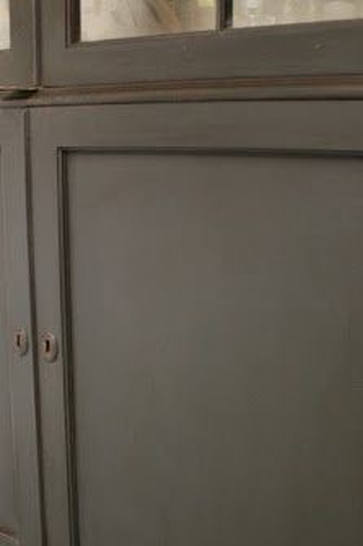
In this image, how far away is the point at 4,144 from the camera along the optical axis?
140 centimetres

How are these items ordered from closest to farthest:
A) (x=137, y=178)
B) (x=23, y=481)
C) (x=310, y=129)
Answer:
(x=310, y=129) → (x=137, y=178) → (x=23, y=481)

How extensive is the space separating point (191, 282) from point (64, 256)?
9.3 inches

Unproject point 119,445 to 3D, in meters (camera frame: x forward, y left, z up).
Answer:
(1.34, 0.09, -0.26)

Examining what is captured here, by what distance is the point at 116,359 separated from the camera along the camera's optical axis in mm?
1316

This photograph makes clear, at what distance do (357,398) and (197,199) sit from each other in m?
0.33

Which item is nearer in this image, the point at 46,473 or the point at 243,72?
the point at 243,72

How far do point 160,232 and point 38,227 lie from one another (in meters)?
0.23

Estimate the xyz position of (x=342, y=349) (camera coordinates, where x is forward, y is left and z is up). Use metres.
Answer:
(1.08, -0.19, -0.09)

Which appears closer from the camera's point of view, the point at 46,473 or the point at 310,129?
the point at 310,129

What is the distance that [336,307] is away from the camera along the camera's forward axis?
107 centimetres

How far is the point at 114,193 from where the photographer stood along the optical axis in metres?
1.28

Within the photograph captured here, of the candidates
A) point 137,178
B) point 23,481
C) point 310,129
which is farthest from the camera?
point 23,481

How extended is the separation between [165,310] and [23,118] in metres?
0.37

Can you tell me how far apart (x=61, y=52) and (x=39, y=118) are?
0.10 m

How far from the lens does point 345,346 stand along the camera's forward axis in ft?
3.52

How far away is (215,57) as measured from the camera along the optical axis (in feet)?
3.77

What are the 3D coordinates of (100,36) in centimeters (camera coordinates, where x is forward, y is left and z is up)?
(132, 12, 33)

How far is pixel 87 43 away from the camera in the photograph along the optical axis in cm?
130

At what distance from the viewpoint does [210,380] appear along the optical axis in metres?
1.21

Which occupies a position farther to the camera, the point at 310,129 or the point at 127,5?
the point at 127,5

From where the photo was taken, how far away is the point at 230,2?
1154 mm

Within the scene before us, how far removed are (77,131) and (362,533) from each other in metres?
0.67
